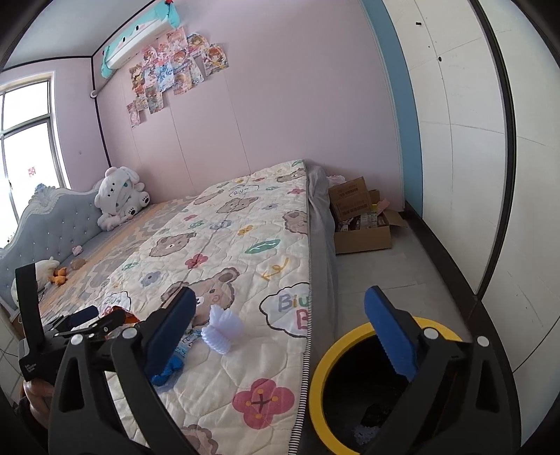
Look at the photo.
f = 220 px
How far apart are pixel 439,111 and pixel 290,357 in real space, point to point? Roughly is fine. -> about 109 cm
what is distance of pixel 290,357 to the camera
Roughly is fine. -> about 30 cm
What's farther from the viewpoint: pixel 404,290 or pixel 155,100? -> pixel 155,100
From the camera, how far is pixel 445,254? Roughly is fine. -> about 88 cm
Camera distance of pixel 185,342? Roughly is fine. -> about 33 cm
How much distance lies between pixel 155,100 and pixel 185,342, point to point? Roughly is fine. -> about 210 cm
